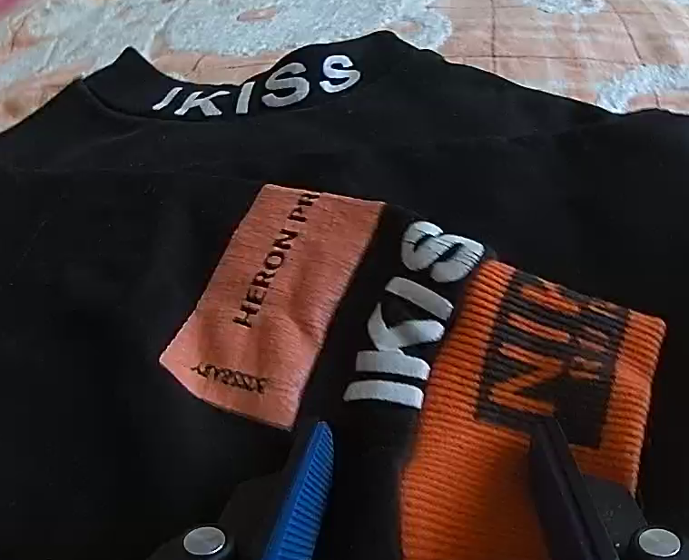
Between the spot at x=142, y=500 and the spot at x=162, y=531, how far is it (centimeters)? 0.9
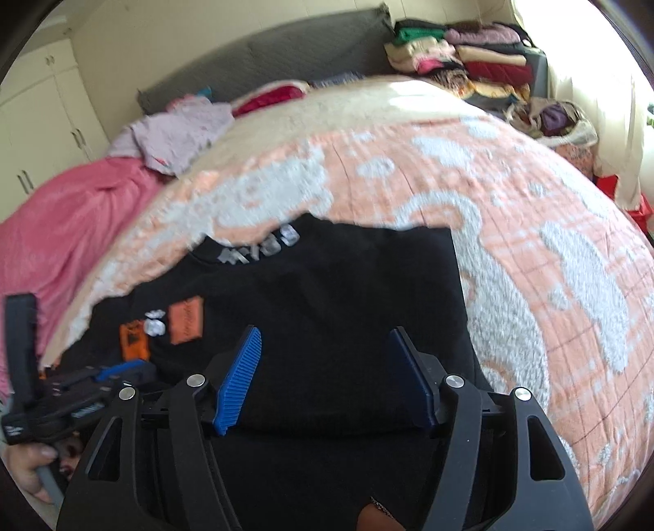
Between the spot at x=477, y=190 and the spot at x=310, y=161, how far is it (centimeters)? 29.0
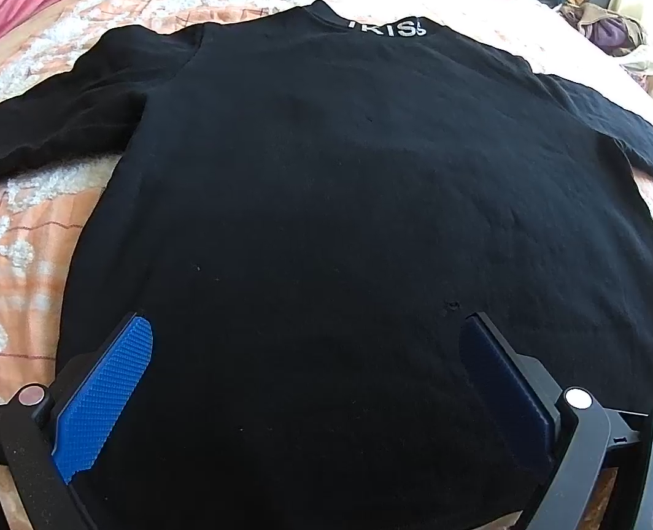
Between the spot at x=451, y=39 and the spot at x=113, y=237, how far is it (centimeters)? 37.9
